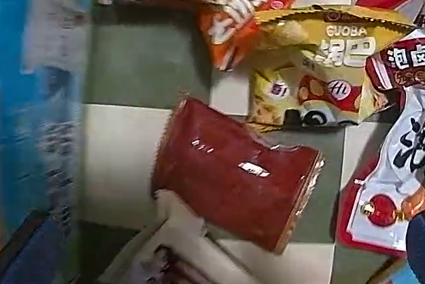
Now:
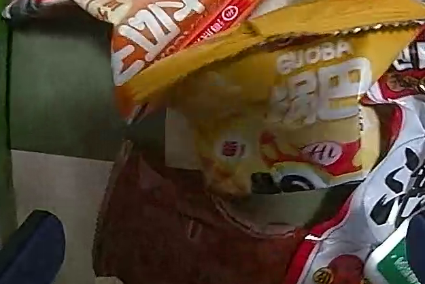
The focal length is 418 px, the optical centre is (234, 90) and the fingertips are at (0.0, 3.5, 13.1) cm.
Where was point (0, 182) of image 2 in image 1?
[81, 123]
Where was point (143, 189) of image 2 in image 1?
[198, 124]
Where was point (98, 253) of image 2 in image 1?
[158, 173]
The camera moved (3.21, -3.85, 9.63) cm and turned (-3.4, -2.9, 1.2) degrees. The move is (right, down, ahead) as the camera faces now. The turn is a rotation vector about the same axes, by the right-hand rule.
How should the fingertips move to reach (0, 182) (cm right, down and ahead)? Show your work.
Match in image 1: (81, 123)
Lens distortion: too large to triangulate
Depth by eye ≈ 19.2 cm
Right of the camera ≈ -12.4 cm
Down from the camera ≈ 4.8 cm
From the fingertips = (right, down, depth) − fingertips = (-12.4, 4.8, 19.2) − (0.0, 3.5, 13.1) = (-12.4, 1.3, 6.1) cm
Between the fingers? no
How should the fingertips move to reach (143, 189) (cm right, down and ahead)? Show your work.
Match in image 1: (198, 124)
Lens distortion: small
Corrected for the turn = (198, 124) rotated by (3.4, 2.9, -1.2) degrees = (220, 100)
Shift in y = 100 − 189 = -89 px
Pixels from centre = 100 − 90 = 10 px
Depth = (focal length × move down − pixels from centre × move ahead) / shift = (418 × (-3.85) − 10 × 9.63) / (-89) = (-1609.3 − 96.3) / (-89) = -1705.6 / (-89) = 19.2 cm
Right of the camera ≈ -4.4 cm
Down from the camera ≈ 4.7 cm
From the fingertips = (right, down, depth) − fingertips = (-4.4, 4.7, 19.2) − (0.0, 3.5, 13.1) = (-4.4, 1.2, 6.1) cm
Between the fingers? no
